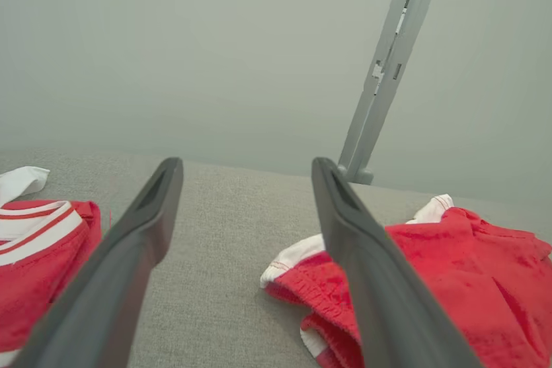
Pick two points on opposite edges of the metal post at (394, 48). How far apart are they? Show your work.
True size ≈ 7.7 cm
Edge pixels: (377, 43), (410, 54)
Size in the image = √((410 - 377)² + (54 - 43)²) = 35 px
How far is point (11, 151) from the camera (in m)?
0.424
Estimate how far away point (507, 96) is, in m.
0.727
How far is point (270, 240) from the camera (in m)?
0.318
